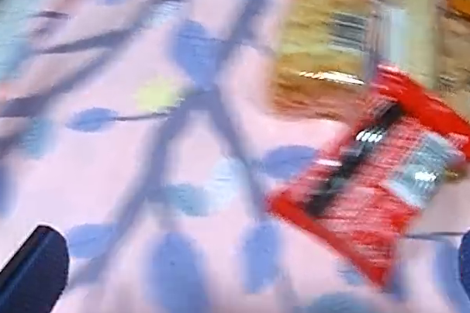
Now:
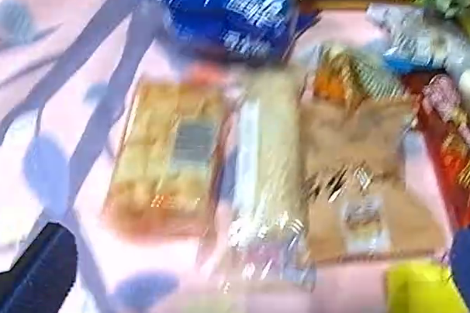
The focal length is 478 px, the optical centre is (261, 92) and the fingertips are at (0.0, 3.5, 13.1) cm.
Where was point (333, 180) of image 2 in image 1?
[466, 80]
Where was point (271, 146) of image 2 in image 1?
[416, 43]
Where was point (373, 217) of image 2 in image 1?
out of view
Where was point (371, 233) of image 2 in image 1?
out of view
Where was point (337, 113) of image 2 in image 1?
[469, 27]
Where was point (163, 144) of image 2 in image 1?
[321, 29]
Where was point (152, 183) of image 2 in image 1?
[313, 59]
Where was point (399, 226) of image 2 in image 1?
out of view
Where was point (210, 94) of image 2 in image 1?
out of view
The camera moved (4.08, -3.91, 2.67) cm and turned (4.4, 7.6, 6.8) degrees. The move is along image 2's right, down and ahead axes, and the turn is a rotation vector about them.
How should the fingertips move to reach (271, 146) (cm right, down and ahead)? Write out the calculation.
Match in image 1: (416, 43)
Lens distortion: small
With the camera's turn undone = (416, 43) rotated by (-4.4, -7.6, -6.8) degrees = (343, 67)
Parallax in y = 67 − 146 = -79 px
Pixels from centre = 67 − 92 = -25 px
Depth = (focal length × move down − pixels from centre × move ahead) / parallax = (478 × (-3.91) − (-25) × 2.67) / (-79) = (-1868.98 − (-66.75)) / (-79) = -1802.23 / (-79) = 22.8 cm
Right of the camera = (x − centre x) × depth / focal length = (271 − 261) × 22.8 / 478 = 0.5 cm
Down from the camera = (y − centre y) × depth / focal length = (146 − 92) × 22.8 / 478 = 2.6 cm
Offset = (right, down, depth) − fingertips = (0.5, 2.6, 22.8) − (0.0, 3.5, 13.1) = (0.5, -0.9, 9.7) cm
Between the fingers? no
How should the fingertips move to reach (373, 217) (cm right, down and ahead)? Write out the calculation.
Match in image 1: out of view, so can't triangulate
Depth ≈ 19.6 cm
Right of the camera ≈ 4.8 cm
Down from the camera ≈ 5.4 cm
Offset = (right, down, depth) − fingertips = (4.8, 5.4, 19.6) − (0.0, 3.5, 13.1) = (4.8, 1.9, 6.5) cm
Between the fingers? no
